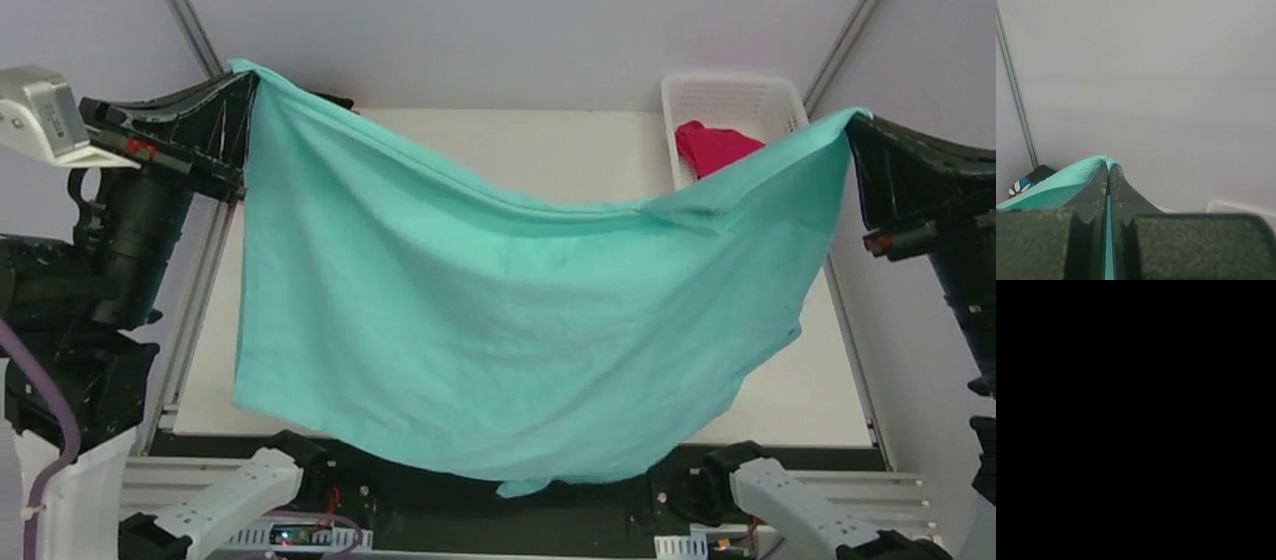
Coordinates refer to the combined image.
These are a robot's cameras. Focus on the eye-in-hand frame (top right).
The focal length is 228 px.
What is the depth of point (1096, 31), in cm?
76.0
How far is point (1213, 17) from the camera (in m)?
0.597
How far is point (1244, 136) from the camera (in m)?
0.700
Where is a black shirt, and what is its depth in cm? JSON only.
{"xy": [1039, 174], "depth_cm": 113.6}
